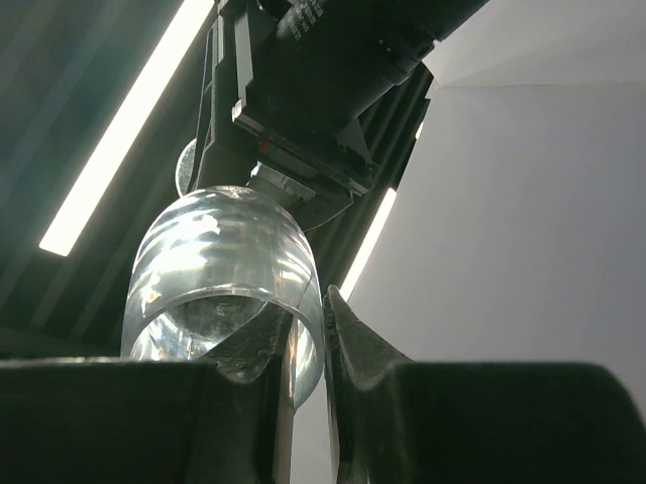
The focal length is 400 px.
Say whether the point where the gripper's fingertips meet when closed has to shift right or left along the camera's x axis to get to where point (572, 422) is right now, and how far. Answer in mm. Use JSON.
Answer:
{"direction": "right", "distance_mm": 22}

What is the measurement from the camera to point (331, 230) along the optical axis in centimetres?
240.6

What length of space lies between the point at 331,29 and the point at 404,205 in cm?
73.3

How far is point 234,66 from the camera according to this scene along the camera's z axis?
186mm

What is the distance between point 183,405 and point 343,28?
0.158 metres

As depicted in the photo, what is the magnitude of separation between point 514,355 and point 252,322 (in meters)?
0.627

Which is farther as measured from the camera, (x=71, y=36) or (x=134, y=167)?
(x=134, y=167)

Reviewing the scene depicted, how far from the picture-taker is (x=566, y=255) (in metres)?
0.621

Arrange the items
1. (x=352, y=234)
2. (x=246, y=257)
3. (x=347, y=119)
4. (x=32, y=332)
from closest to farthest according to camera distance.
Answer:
1. (x=246, y=257)
2. (x=347, y=119)
3. (x=32, y=332)
4. (x=352, y=234)

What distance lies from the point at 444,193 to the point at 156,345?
2.491 ft

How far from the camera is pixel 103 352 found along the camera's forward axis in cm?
162.9

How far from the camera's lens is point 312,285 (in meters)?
0.133

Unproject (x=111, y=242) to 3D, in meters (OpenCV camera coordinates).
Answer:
(-0.805, -0.009, 1.551)

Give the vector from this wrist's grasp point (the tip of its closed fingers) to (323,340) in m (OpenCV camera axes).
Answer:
(0.004, 0.011, -0.024)

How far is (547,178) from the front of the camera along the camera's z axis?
2.245ft

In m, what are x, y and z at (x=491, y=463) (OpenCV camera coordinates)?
(0.013, 0.016, 0.029)

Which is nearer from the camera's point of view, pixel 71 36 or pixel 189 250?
pixel 189 250

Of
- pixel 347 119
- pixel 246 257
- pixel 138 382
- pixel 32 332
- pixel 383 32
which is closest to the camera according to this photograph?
pixel 138 382

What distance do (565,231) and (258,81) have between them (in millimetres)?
639

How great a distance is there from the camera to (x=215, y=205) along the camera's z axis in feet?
0.446

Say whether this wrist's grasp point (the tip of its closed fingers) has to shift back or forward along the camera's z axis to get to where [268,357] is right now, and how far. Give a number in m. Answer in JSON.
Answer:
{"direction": "back", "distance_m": 0.068}

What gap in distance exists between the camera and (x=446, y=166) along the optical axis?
832 millimetres

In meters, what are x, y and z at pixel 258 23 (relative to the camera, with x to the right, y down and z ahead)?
(-0.027, -0.105, 0.186)

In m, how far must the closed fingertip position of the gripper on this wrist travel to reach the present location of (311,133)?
0.074

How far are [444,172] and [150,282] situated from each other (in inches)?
31.36

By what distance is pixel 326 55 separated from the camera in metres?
0.162

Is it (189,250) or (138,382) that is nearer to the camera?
(138,382)
